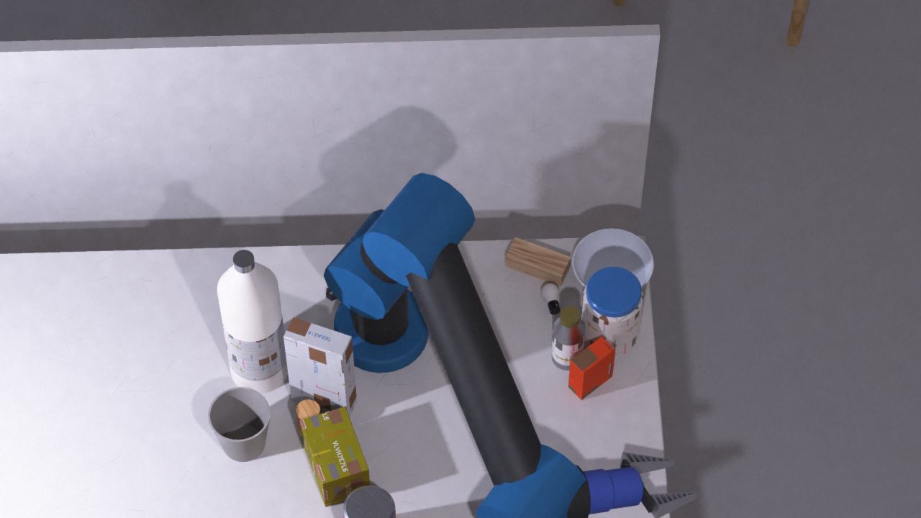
Prompt: What's the spatial distance between the spot at pixel (353, 483) and the cup @ (240, 422)?
Response: 0.21 m

Prompt: Given 5 m, is the cup @ (240, 422) nearer the camera than that?
Response: yes

Prompt: Which is the more faraway one, the spot at pixel (496, 419) or the spot at pixel (659, 326)?
Response: the spot at pixel (659, 326)

Prompt: what's the real distance the box @ (320, 365) to the spot at pixel (496, 419)
Response: 0.31 m

Prompt: depth of the bottle @ (252, 324)
Response: 3.40 m

Prompt: Tell me the distance from the viewpoint to the box @ (320, 365).
Response: 3.43 m

Prompt: distance the spot at pixel (518, 254) and the spot at pixel (255, 383)
Response: 0.46 m

Prompt: What's the camera depth reading for the spot at pixel (682, 217)?
Response: 4.75 m

